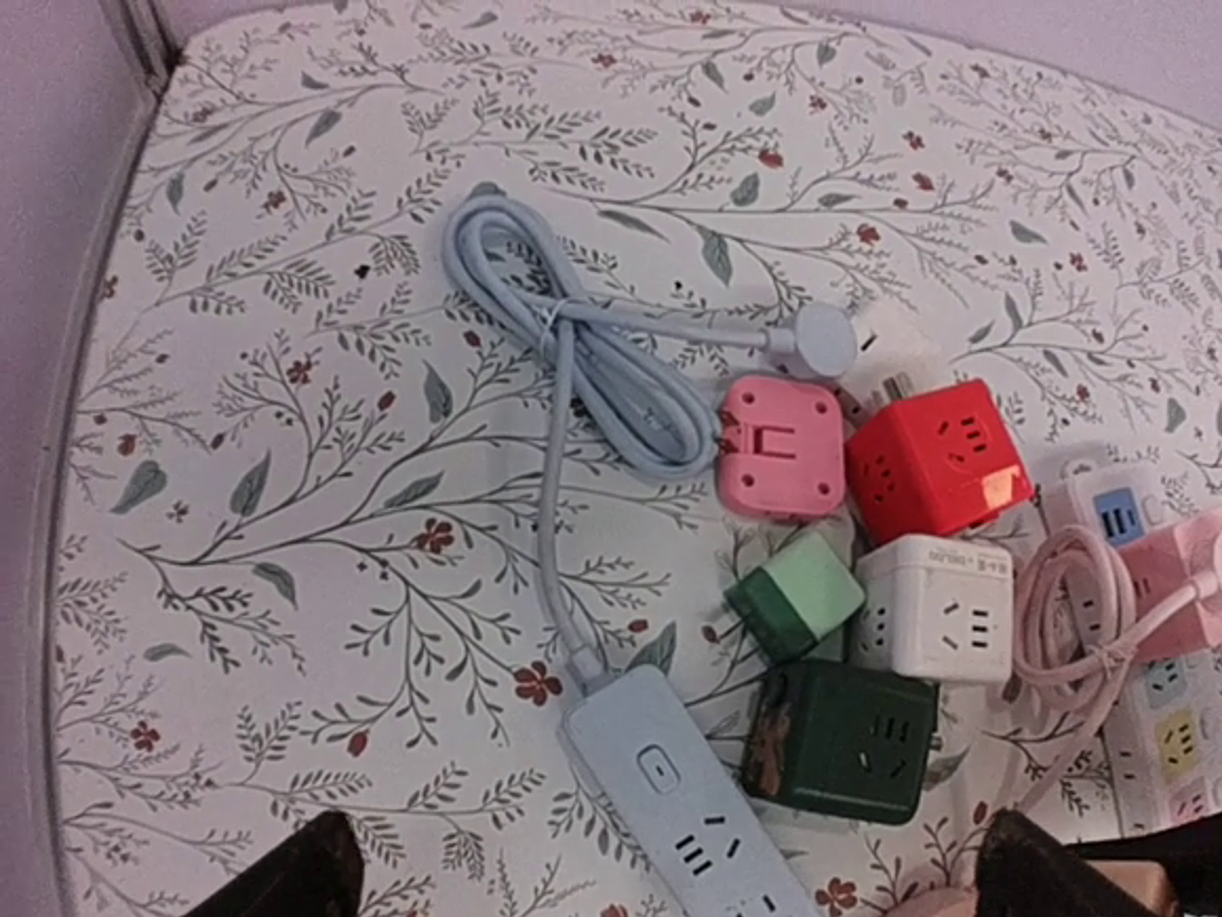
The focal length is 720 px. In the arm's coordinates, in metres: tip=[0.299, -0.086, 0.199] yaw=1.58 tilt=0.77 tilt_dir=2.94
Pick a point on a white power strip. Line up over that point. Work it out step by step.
White power strip: pixel (635, 736)
Where the gripper would land: (574, 773)
Error right in the image ≈ 0.020 m
Error up in the image ≈ 0.016 m
Image right, in the arm's axes = (cos(yaw), sin(yaw)) = (cos(1.58), sin(1.58)) = (-0.009, 1.000)
Image up, in the arm's axes = (-sin(yaw), cos(yaw)) = (-1.000, -0.009)
Move = error right × image right + error up × image up = 0.020 × (-0.009, 1.000) + 0.016 × (-1.000, -0.009) = (-0.016, 0.020) m
Goal = tip + move = (0.299, -0.086) + (-0.016, 0.020) = (0.283, -0.066) m
Distance to move = √((-0.016)² + 0.020²) = 0.026 m
Already lined up (within 0.02 m)? 0.026 ≥ 0.02, so no
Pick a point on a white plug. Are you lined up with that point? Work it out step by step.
White plug: pixel (934, 620)
Where the gripper would land: (574, 773)
Error right in the image ≈ 0.134 m
Error up in the image ≈ 0.058 m
Image right, in the arm's axes = (cos(yaw), sin(yaw)) = (cos(1.58), sin(1.58)) = (-0.009, 1.000)
Image up, in the arm's axes = (-sin(yaw), cos(yaw)) = (-1.000, -0.009)
Move = error right × image right + error up × image up = 0.134 × (-0.009, 1.000) + 0.058 × (-1.000, -0.009) = (-0.059, 0.133) m
Goal = tip + move = (0.299, -0.086) + (-0.059, 0.133) = (0.240, 0.047) m
Distance to move = √((-0.059)² + 0.133²) = 0.145 m
Lined up (within 0.02 m)? 0.145 ≥ 0.02, so no
